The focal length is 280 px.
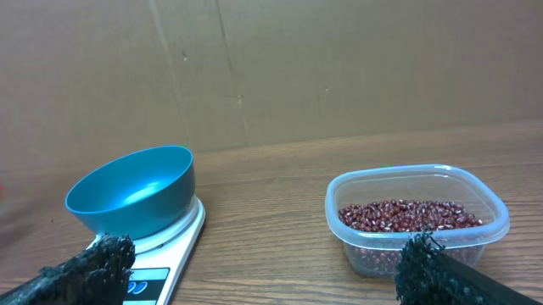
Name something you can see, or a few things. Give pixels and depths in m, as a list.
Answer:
- beans [407, 213]: 0.301 m
- bowl [131, 191]: 0.441 m
- cardboard wall [339, 68]: 0.554 m

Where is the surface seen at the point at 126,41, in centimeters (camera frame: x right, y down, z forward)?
(-30.8, -23.7, 59.2)

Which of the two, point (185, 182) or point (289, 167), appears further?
point (289, 167)

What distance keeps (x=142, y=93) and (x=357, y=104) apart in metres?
0.48

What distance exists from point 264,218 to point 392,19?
0.43 meters

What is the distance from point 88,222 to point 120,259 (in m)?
0.29

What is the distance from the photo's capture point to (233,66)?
0.58 m

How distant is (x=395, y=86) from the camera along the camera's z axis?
55.3 centimetres

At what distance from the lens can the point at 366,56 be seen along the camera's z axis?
1.764ft

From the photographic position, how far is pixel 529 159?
1.373ft

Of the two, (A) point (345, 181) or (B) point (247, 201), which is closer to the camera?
(A) point (345, 181)

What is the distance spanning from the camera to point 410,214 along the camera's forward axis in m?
0.30

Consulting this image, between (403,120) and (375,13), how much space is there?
0.725 ft

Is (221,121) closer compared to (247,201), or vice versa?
(247,201)

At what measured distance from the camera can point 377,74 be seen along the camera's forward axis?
0.55m

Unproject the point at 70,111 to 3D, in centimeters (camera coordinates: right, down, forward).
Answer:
(-49.9, -10.1, 68.6)

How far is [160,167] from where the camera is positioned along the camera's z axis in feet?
1.49

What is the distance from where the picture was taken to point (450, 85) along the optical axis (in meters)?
0.54
